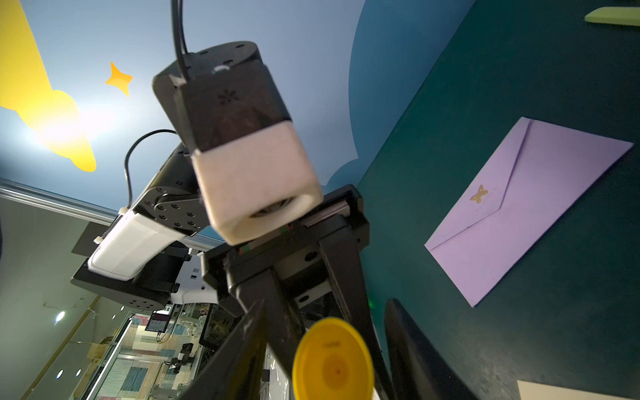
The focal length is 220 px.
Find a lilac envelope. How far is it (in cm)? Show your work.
Pixel: (547, 161)
Edges: (487, 161), (551, 224)
Span in pixels = √((551 - 487)² + (224 - 161)²) = 90 px
True span ≈ 10.9 cm
Distance = focal length × true span / span in pixels = 220 × 10.9 / 90 = 26.6 cm
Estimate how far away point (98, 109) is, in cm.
49.2
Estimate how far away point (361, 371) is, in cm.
7.7
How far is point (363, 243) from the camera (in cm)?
13.7
